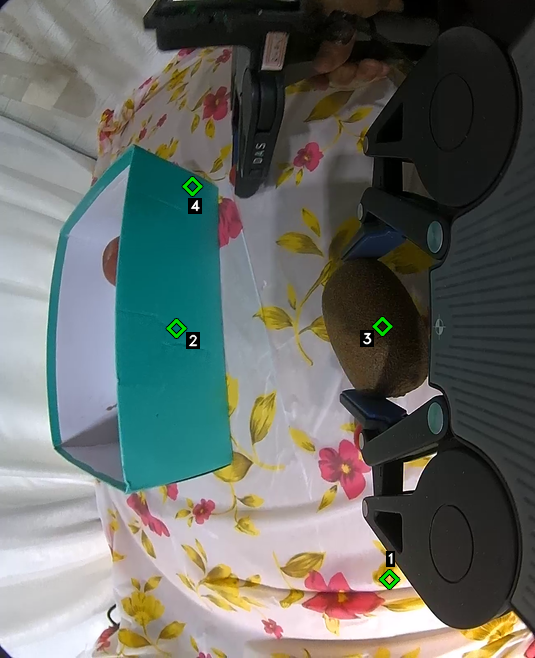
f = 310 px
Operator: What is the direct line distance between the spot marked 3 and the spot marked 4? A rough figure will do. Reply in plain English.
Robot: Roughly 0.24 meters.
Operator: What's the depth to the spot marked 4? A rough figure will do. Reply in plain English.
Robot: About 0.27 meters from the camera.
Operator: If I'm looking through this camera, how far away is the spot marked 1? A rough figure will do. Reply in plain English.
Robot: Maybe 0.15 meters.
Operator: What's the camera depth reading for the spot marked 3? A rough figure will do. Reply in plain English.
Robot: Maybe 0.11 meters.
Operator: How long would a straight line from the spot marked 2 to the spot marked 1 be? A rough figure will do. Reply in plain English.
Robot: roughly 0.25 meters
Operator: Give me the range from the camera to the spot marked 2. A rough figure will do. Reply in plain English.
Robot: The spot marked 2 sits about 0.23 meters away.
